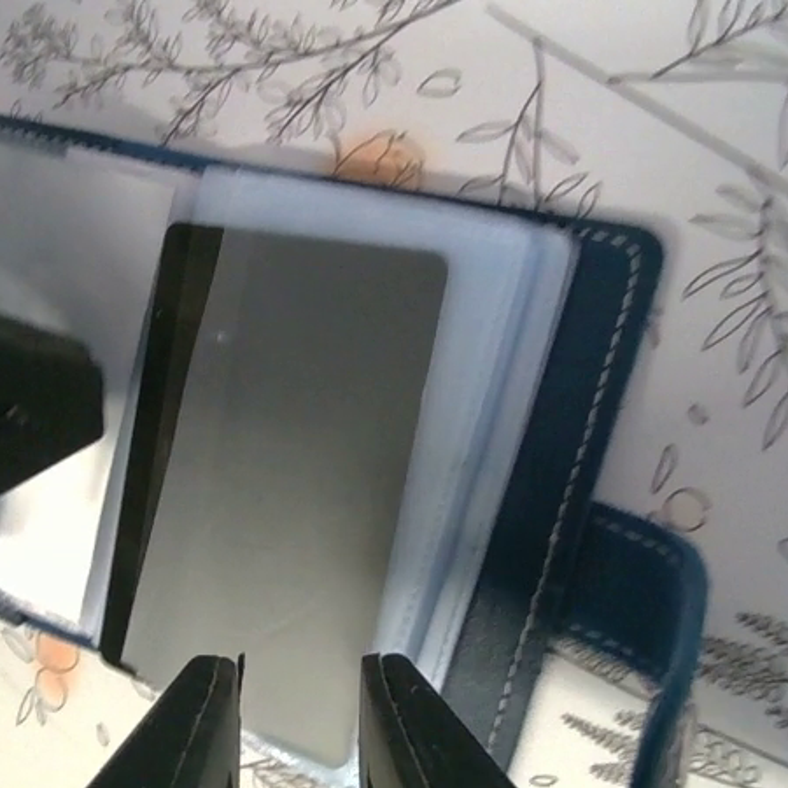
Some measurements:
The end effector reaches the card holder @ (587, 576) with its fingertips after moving 43 millimetres right, 1 millimetre up and 24 millimetres forward.
